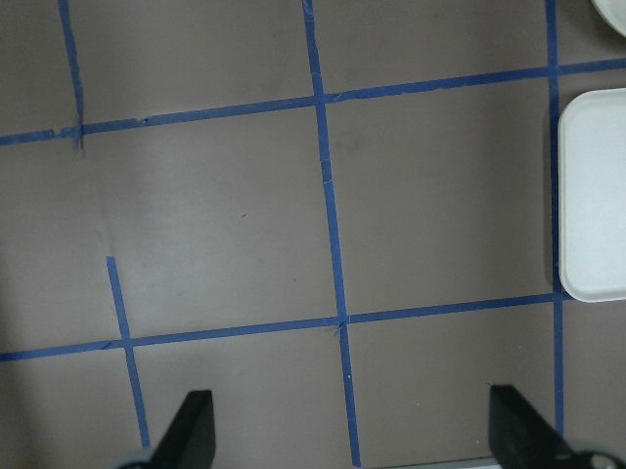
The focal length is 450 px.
**How far away from the viewer does the white tray seen at (592,126) sit? Use inches. A rough figure will do. Spell it out.**
Nineteen inches

**Tool frame: the white tray seen at (592,126)'s up/down offset from the tool axis? Use inches. A rough figure will do. Spell it out.**
Five inches up

**Identify whether the white tray seen at (592,126) is left or right of the gripper in the image.**
Right

